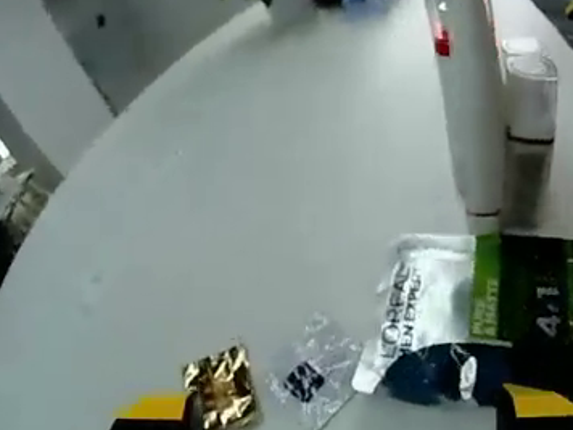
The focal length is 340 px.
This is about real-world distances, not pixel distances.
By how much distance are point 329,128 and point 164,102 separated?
0.572m

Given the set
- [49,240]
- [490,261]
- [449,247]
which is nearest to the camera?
[490,261]

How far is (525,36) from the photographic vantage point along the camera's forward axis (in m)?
0.375

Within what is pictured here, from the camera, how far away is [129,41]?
2.491 metres

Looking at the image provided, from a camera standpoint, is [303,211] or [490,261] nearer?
[490,261]

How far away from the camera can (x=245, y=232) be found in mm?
318

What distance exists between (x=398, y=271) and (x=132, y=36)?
310.8 cm

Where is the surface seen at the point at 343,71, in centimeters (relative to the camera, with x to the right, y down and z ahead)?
(7.8, -21.5, 47.3)

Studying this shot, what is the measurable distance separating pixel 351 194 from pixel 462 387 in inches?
7.20

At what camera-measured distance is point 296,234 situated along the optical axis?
288mm

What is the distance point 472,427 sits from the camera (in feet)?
0.446

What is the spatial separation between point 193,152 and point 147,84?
9.345ft

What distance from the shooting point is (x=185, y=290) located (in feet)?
0.994

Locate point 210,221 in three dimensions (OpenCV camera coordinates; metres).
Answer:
(-0.081, 0.006, 0.355)

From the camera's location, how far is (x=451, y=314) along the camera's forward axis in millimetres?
182

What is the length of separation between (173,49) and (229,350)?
9.602 ft

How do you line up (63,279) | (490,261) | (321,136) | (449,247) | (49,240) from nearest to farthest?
(490,261) → (449,247) → (321,136) → (63,279) → (49,240)

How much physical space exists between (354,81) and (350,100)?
54 mm

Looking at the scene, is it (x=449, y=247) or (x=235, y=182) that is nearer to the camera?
(x=449, y=247)

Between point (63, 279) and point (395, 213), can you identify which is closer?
point (395, 213)

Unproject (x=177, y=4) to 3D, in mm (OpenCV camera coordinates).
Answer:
(-919, -1668, 2240)

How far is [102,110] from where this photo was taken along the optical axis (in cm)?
248.0

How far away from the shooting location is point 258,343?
23.3 centimetres
